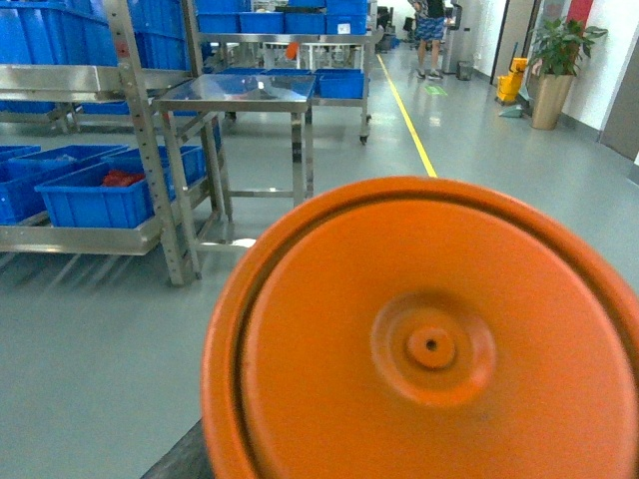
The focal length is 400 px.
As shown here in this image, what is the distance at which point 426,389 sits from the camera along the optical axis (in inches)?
3.26

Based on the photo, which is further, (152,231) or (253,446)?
(152,231)

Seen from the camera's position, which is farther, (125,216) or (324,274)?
(125,216)

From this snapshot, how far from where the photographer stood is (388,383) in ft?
0.276

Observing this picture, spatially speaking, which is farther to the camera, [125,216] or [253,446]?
[125,216]

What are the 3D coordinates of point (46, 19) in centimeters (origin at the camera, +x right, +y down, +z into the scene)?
(-78.5, -64.8, 112.1)

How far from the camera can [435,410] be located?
3.18 inches

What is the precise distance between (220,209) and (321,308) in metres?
2.257

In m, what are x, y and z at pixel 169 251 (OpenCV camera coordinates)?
(-0.649, 0.011, 1.656)

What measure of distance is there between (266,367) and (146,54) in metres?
1.850

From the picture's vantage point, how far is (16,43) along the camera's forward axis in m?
1.149

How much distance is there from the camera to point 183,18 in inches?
69.28

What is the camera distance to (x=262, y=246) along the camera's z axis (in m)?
0.089

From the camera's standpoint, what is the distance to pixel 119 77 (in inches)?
50.47

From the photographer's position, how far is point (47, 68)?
1162 mm

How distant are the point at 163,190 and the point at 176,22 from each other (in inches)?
32.54

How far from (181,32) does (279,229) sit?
2087mm
